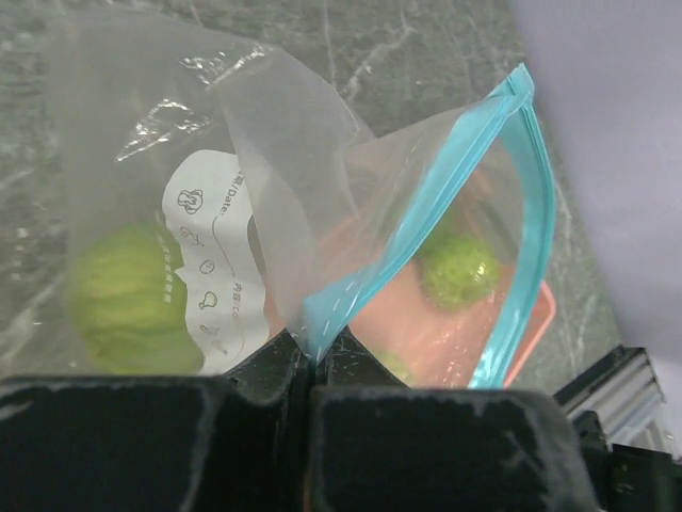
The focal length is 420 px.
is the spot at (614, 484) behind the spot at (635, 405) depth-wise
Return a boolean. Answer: False
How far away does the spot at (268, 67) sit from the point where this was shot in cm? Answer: Approx. 41.0 centimeters.
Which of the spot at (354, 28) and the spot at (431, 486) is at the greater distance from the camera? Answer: The spot at (354, 28).
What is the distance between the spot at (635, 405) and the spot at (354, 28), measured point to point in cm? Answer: Approx. 67.1 centimeters.
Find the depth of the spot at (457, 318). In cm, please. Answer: Approx. 44.8 centimeters.
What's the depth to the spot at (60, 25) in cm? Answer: Approx. 32.3 centimeters.
